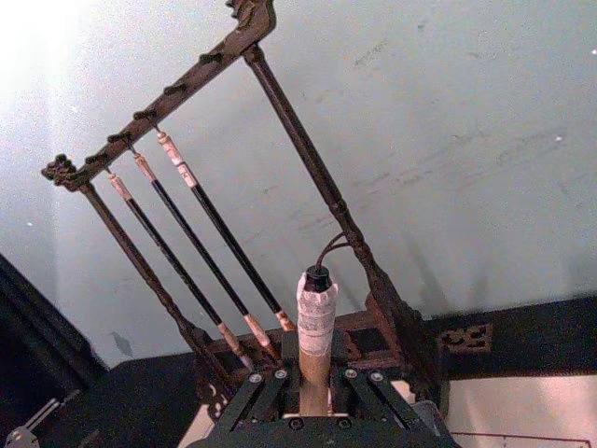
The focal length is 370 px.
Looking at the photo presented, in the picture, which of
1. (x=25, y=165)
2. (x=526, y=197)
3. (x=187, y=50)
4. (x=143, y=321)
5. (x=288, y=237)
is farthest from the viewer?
(x=143, y=321)

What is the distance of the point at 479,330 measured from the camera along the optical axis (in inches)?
14.43

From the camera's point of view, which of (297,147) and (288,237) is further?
(288,237)

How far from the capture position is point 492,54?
0.282m

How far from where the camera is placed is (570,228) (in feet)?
1.054

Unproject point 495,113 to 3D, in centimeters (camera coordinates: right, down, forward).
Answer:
(16.5, -9.2, 30.1)

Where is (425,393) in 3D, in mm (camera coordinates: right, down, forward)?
(105, 138, 297)

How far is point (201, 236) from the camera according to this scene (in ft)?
1.756

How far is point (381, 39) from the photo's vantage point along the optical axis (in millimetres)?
309

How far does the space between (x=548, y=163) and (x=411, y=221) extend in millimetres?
129

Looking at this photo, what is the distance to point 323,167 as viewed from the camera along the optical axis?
0.873 ft

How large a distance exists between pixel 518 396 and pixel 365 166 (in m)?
0.238

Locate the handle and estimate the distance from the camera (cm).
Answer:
[316,318], 12.6 cm

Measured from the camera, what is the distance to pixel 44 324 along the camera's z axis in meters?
0.867

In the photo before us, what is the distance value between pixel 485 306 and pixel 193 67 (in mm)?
370

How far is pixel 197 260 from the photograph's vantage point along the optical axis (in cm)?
56.7

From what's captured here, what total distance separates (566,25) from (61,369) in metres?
1.086

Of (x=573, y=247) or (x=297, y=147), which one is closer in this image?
(x=297, y=147)
